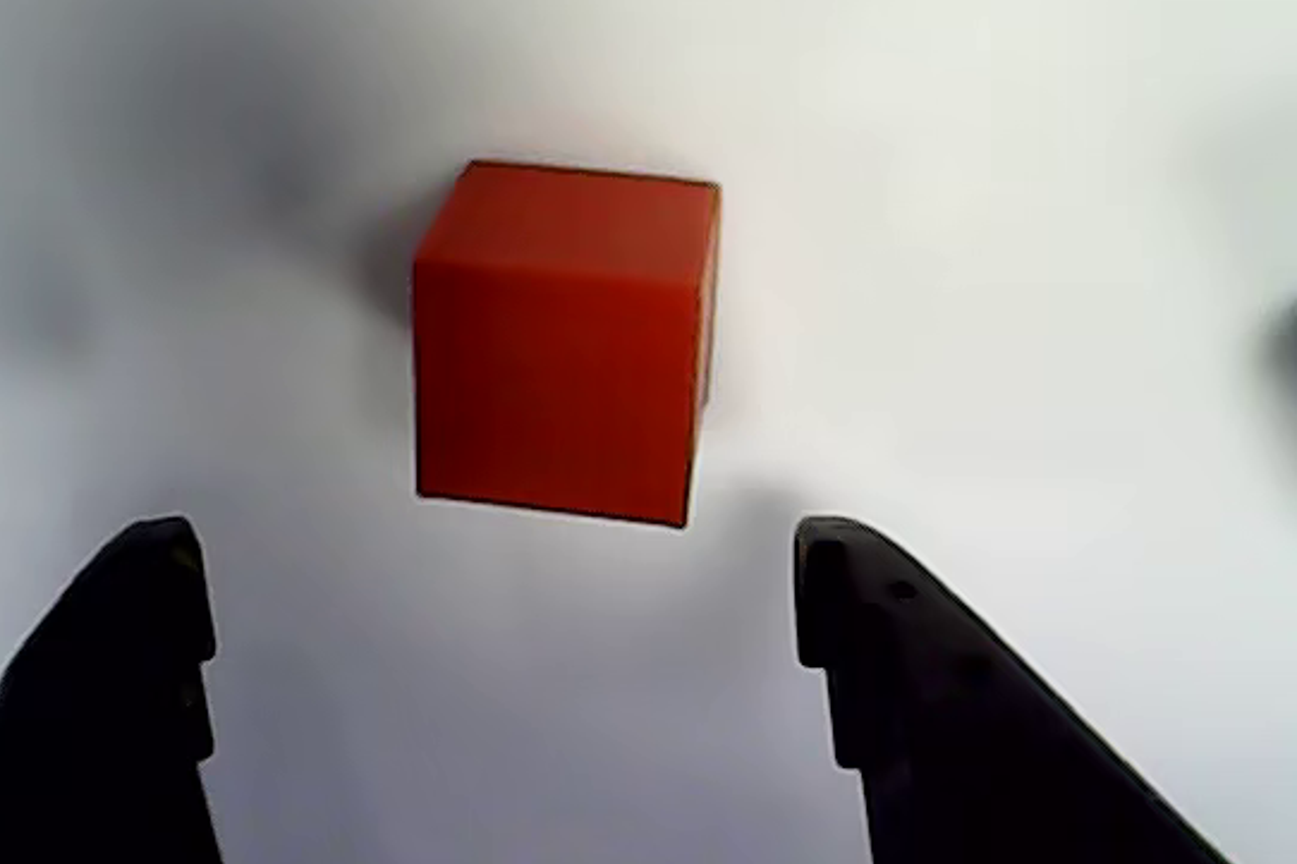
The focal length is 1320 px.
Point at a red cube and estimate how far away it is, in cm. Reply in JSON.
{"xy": [561, 278], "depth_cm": 8.0}
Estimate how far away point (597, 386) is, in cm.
8.3
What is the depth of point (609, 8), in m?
0.090
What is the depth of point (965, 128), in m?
0.090
